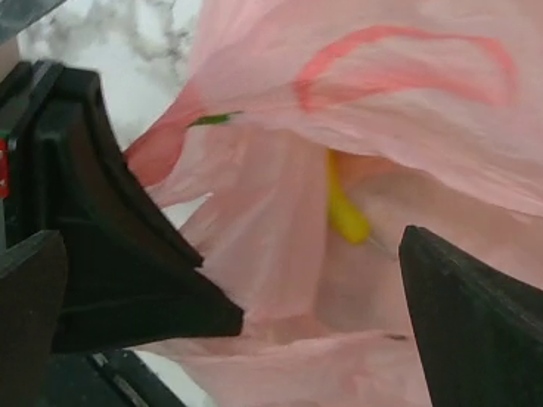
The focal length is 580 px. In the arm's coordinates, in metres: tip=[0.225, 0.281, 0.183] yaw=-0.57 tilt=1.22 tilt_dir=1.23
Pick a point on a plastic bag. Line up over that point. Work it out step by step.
Plastic bag: pixel (496, 37)
Where the gripper would land: (420, 284)
Error right in the image ~ 0.062 m
Error up in the image ~ 0.070 m
Image right, in the arm's axes = (cos(yaw), sin(yaw)) = (cos(-0.57), sin(-0.57)) = (0.842, -0.540)
Image up, in the arm's axes = (-sin(yaw), cos(yaw)) = (0.540, 0.842)
Move = error right * image right + error up * image up = 0.062 * (0.842, -0.540) + 0.070 * (0.540, 0.842) = (0.090, 0.025) m
Goal = tip + move = (0.225, 0.281) + (0.090, 0.025) = (0.315, 0.306) m
Length of the move = sqrt(0.090**2 + 0.025**2) = 0.093 m
Lined up before the move (within 0.02 m)? 0.093 >= 0.02, so no
